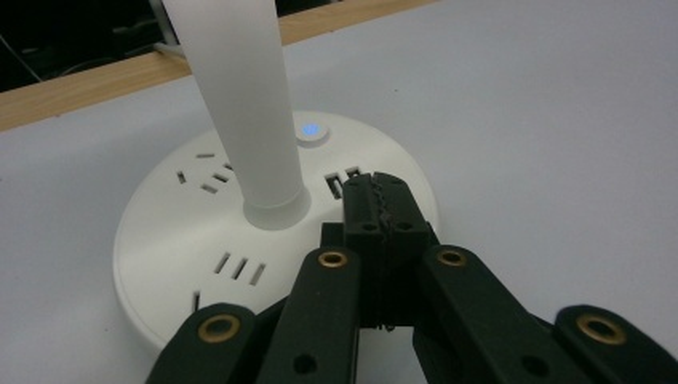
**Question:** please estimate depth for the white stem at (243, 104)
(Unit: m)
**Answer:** 0.08 metres

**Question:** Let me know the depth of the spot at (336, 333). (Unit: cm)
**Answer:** 5 centimetres

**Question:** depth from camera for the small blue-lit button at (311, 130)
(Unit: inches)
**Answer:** 6 inches

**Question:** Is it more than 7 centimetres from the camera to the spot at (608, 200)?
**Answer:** yep

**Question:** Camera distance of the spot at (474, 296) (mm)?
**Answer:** 57 millimetres

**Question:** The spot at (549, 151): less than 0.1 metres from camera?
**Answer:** nope

